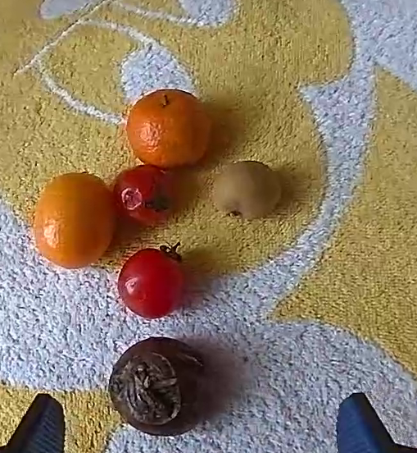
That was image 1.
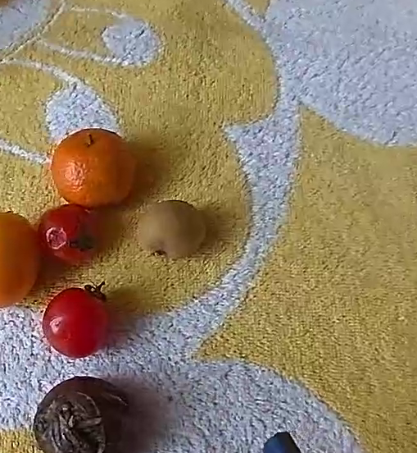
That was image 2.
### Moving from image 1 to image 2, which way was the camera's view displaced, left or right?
right

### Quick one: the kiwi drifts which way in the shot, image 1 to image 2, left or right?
left

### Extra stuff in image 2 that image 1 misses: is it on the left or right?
right

